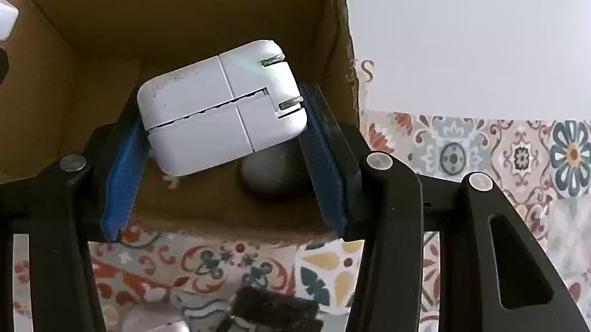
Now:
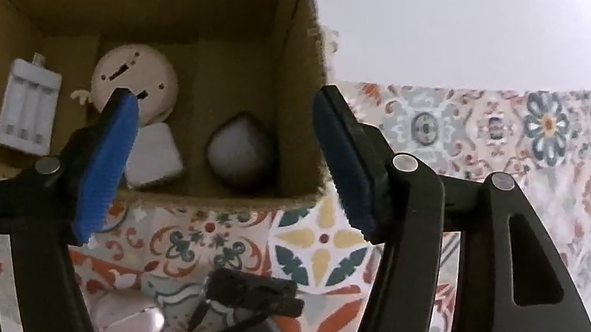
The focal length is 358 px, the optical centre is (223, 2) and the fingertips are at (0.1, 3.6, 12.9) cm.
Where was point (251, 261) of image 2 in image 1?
[277, 281]
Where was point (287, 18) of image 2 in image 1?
[325, 56]
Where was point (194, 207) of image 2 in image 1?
[227, 230]
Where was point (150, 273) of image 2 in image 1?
[179, 288]
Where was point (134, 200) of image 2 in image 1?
[169, 222]
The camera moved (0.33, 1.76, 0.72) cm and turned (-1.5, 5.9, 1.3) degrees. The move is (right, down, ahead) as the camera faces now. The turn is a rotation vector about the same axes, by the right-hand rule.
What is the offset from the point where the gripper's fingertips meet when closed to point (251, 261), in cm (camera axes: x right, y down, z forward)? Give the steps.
In image 1: (277, 281)
Lens distortion: too large to triangulate
Depth ≈ 22.2 cm
Right of the camera ≈ 2.2 cm
Down from the camera ≈ 20.1 cm
From the fingertips = (right, down, depth) - fingertips = (2.2, 20.1, 22.2) - (0.1, 3.6, 12.9) = (2.1, 16.5, 9.3) cm
Between the fingers? no
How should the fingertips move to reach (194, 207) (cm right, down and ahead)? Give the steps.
In image 1: (227, 230)
Lens distortion: too large to triangulate
Depth ≈ 12.3 cm
Right of the camera ≈ -1.1 cm
Down from the camera ≈ 8.1 cm
From the fingertips = (right, down, depth) - fingertips = (-1.1, 8.1, 12.3) - (0.1, 3.6, 12.9) = (-1.2, 4.5, -0.6) cm
Between the fingers? no
